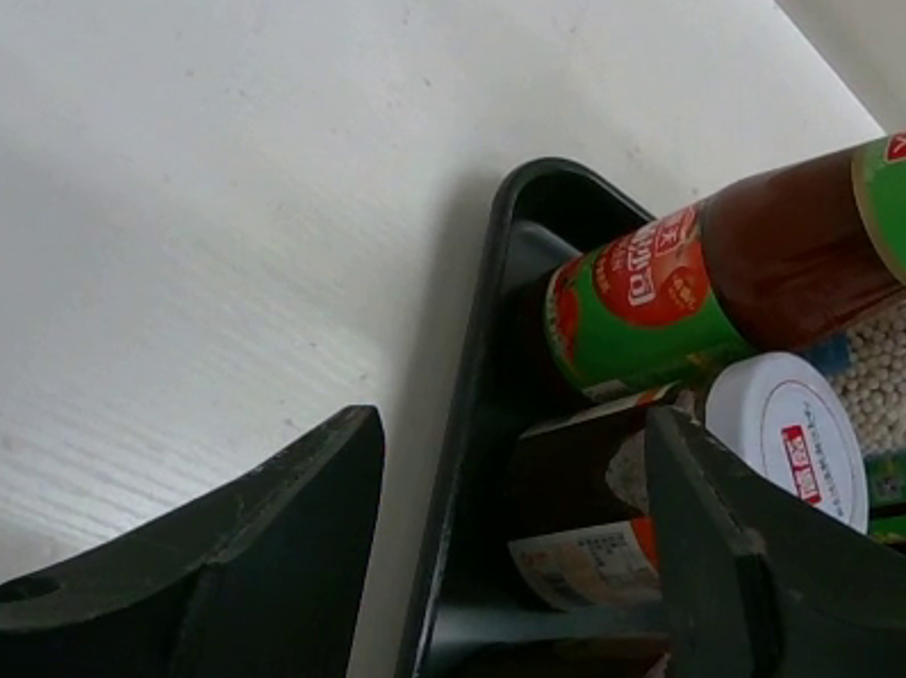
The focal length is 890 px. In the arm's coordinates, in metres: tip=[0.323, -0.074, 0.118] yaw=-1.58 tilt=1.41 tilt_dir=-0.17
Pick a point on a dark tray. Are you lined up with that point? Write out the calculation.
Dark tray: pixel (558, 208)
Going straight down, the gripper lands at: (222, 532)
Error right in the picture ≈ 0.100 m
Error up in the picture ≈ 0.132 m
Picture right, in the arm's axes = (cos(yaw), sin(yaw)) = (cos(-1.58), sin(-1.58)) = (-0.009, -1.000)
Picture up, in the arm's axes = (-sin(yaw), cos(yaw)) = (1.000, -0.009)
Move = error right * picture right + error up * picture up = 0.100 * (-0.009, -1.000) + 0.132 * (1.000, -0.009) = (0.131, -0.101) m
New position = tip + move = (0.323, -0.074) + (0.131, -0.101) = (0.454, -0.175) m
Distance to move = sqrt(0.131^2 + (-0.101)^2) = 0.165 m
Lined up (within 0.02 m)? 0.165 >= 0.02, so no
